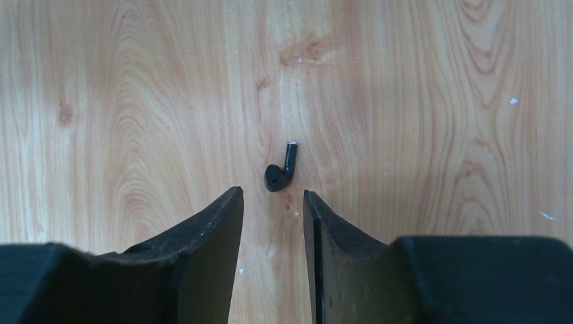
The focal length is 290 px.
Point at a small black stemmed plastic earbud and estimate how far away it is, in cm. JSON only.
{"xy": [277, 175], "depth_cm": 16.6}
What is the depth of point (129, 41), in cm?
19.2
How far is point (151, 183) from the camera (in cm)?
19.1
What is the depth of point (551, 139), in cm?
15.3
